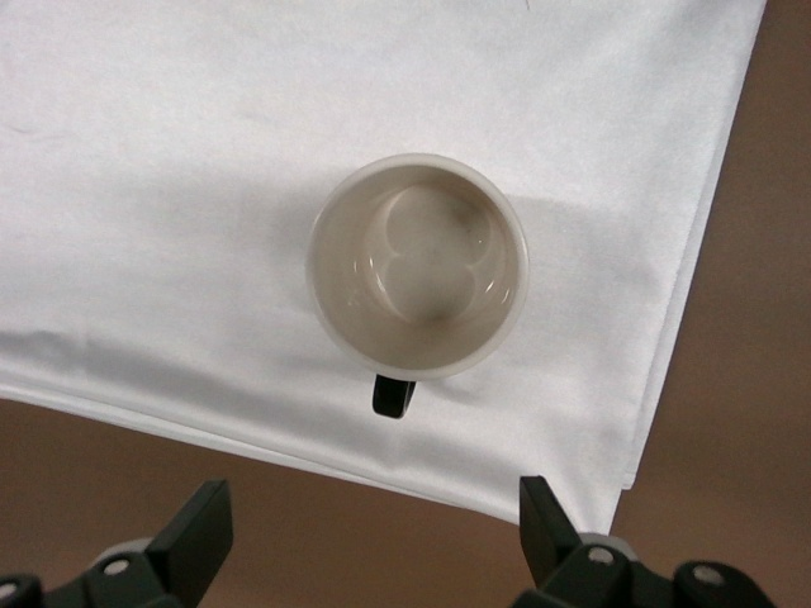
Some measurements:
Looking at the mug, you'd find the gripper off to the left in this shot.
Gripper direction (vertical, image) to get closer to the mug: up.
camera-frame move from the handle at <394, 395> to the mug at <418, 266>: 0.013m to the right, 0.068m up and 0.042m forward
